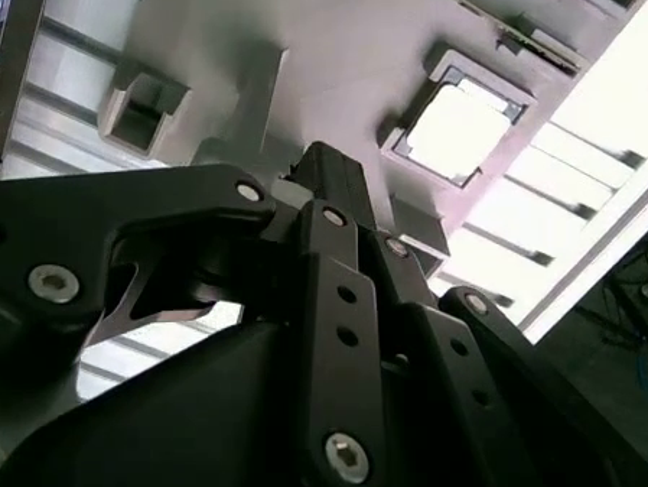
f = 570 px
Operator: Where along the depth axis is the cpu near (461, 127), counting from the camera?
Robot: Its depth is about 30.0cm.
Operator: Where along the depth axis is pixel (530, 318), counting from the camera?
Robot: Its depth is about 40.4cm.
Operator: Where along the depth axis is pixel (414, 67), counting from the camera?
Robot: Its depth is about 29.7cm.
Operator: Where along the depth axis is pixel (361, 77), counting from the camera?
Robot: Its depth is about 29.9cm.
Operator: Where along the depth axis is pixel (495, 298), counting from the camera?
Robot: Its depth is about 39.5cm.
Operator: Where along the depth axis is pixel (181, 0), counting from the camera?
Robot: Its depth is about 27.6cm.
